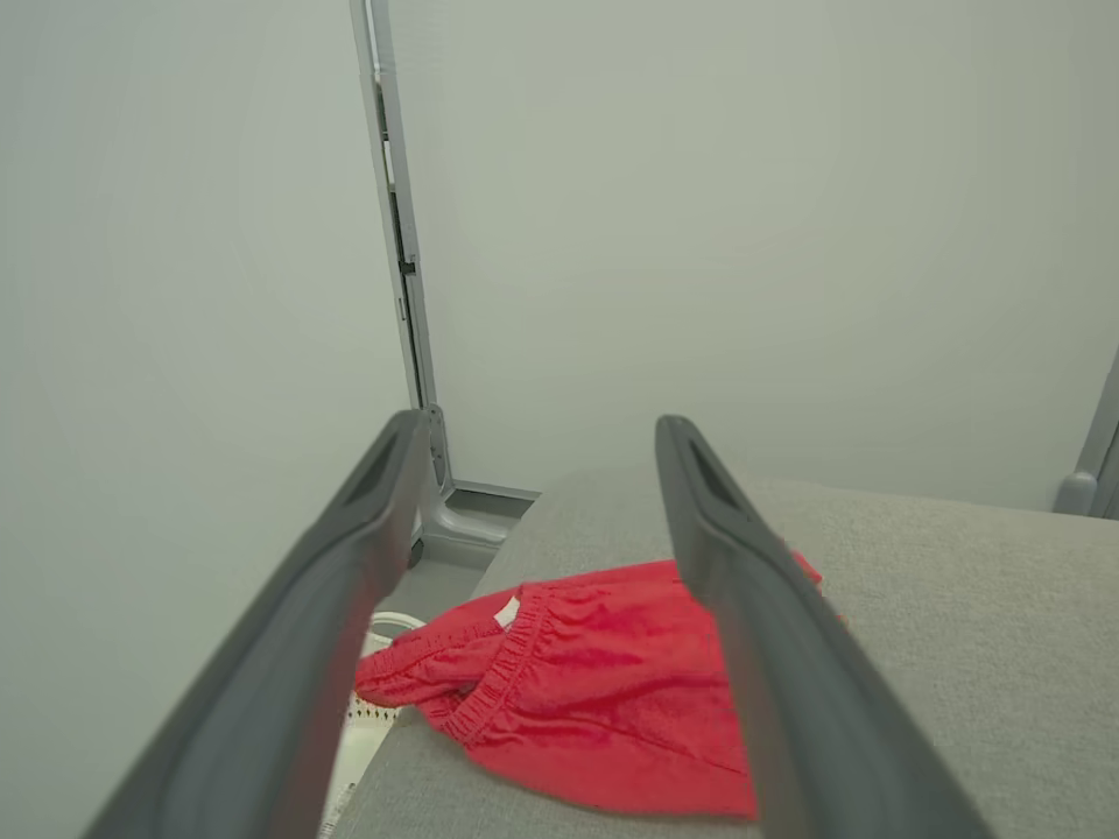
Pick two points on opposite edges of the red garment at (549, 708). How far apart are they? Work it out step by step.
True size ≈ 12.5 cm
Edge pixels: (528, 583), (565, 799)
Apparent size = sqrt((565 - 528)^2 + (799 - 583)^2) = 219 px
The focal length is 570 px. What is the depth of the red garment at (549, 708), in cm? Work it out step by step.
Depth = focal length * true size / apparent size = 570 * 12.5 / 219 = 32.5 cm
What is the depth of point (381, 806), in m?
0.300
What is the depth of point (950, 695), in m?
0.308
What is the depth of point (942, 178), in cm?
66.0
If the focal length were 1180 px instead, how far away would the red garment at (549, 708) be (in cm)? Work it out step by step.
Depth = focal length * true size / apparent size = 1180 * 12.5 / 219 = 67.4 cm
